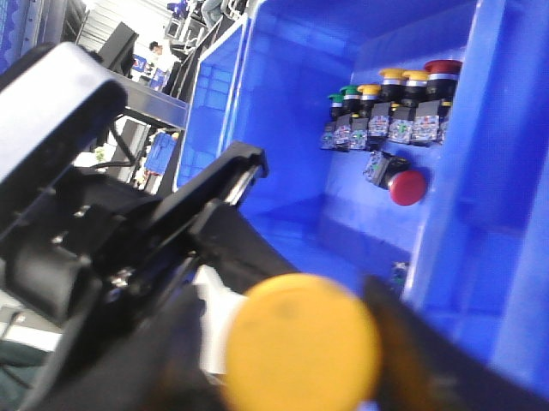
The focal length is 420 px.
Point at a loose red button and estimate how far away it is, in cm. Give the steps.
Position in the image: (404, 184)
Edges: (389, 194), (426, 182)
Apparent span = sqrt((426 - 389)**2 + (194 - 182)**2) = 39 px
Physical span ~ 3.9 cm
Depth = focal length * physical span / apparent span = 420 * 3.9 / 39 = 42.0 cm
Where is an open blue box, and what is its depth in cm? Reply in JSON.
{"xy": [292, 129], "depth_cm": 59.5}
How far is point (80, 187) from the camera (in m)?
0.178
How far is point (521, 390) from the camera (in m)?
0.064
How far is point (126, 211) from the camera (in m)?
0.163
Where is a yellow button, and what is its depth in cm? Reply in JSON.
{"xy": [301, 342], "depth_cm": 9.9}
